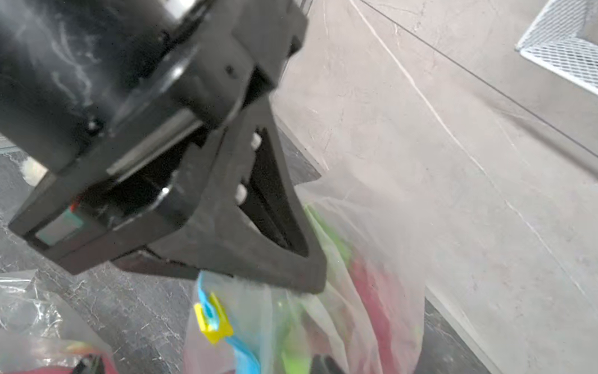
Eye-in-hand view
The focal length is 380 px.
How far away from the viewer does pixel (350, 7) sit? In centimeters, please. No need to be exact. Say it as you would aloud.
Fifty-eight centimetres
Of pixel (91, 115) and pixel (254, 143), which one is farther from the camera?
Pixel (254, 143)
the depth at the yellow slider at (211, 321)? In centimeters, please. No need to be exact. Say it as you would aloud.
Eleven centimetres
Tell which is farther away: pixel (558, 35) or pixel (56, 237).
Pixel (558, 35)
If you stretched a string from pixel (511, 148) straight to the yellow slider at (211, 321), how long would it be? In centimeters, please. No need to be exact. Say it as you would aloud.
Forty-four centimetres
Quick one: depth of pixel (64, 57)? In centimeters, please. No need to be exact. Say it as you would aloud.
Seven centimetres
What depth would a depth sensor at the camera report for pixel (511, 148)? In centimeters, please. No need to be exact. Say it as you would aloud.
Forty-seven centimetres
